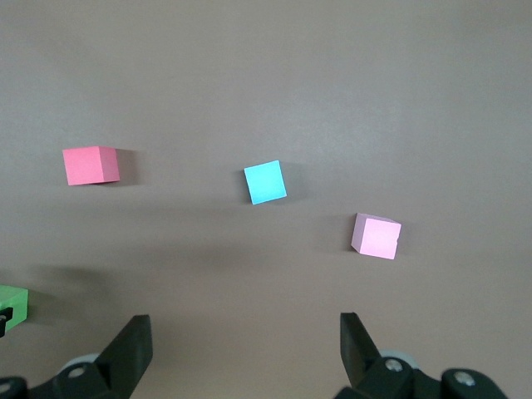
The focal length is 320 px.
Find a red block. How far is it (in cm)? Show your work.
Position in the image: (91, 165)
Edge pixels: (65, 168), (118, 163)
Size in pixels = sqrt((118 - 65)**2 + (168 - 163)**2) = 53 px
Actual size ~ 8.4 cm
Depth = focal length * actual size / size in pixels = 320 * 8.4 / 53 = 50.7 cm
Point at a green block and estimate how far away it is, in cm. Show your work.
Position in the image: (12, 303)
Edge pixels: (14, 287), (14, 326)
Size in pixels = 326 - 287 = 39 px
Actual size ~ 7.0 cm
Depth = focal length * actual size / size in pixels = 320 * 7.0 / 39 = 57.4 cm
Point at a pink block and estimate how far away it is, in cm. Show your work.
Position in the image: (376, 236)
Edge pixels: (353, 232), (397, 241)
Size in pixels = sqrt((397 - 353)**2 + (241 - 232)**2) = 45 px
Actual size ~ 7.5 cm
Depth = focal length * actual size / size in pixels = 320 * 7.5 / 45 = 53.3 cm
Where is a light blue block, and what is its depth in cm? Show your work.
Position in the image: (266, 182)
Edge pixels: (261, 164), (270, 200)
Size in pixels = sqrt((270 - 261)**2 + (200 - 164)**2) = 37 px
Actual size ~ 5.9 cm
Depth = focal length * actual size / size in pixels = 320 * 5.9 / 37 = 51.0 cm
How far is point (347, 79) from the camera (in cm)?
56.1
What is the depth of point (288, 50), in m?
0.556
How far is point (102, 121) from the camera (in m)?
0.569
